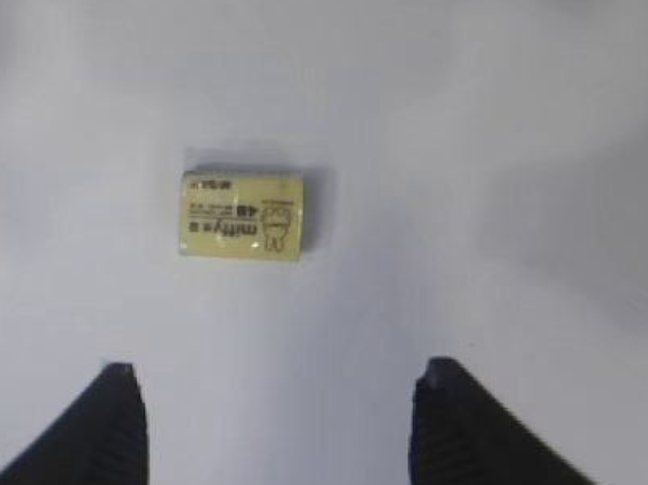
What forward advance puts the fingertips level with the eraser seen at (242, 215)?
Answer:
Roughly 8.7 centimetres.
